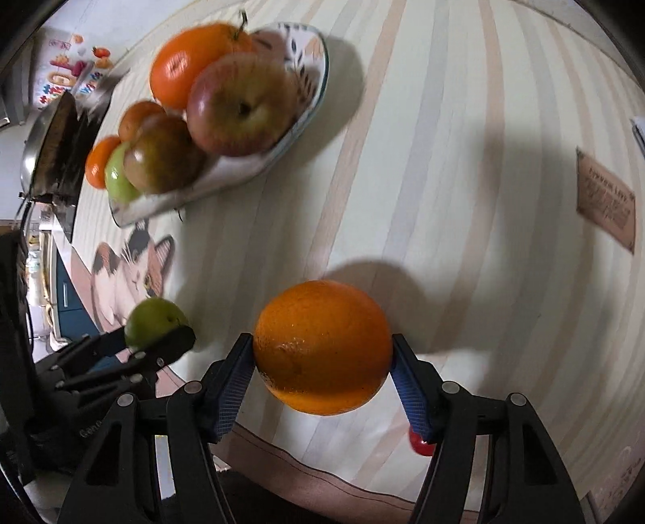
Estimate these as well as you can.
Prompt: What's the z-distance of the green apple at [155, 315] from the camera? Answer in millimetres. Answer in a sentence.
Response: From where the picture was taken, the green apple at [155, 315] is about 144 mm away.

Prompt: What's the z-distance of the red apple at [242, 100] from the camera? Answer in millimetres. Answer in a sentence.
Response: From where the picture was taken, the red apple at [242, 100] is about 94 mm away.

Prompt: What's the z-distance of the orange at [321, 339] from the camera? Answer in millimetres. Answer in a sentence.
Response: From where the picture was taken, the orange at [321, 339] is about 88 mm away.

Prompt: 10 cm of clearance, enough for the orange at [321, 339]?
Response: Yes.

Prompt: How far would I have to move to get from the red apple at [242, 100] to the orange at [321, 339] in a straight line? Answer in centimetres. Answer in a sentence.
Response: Taking depth into account, the red apple at [242, 100] and the orange at [321, 339] are 11.3 cm apart.

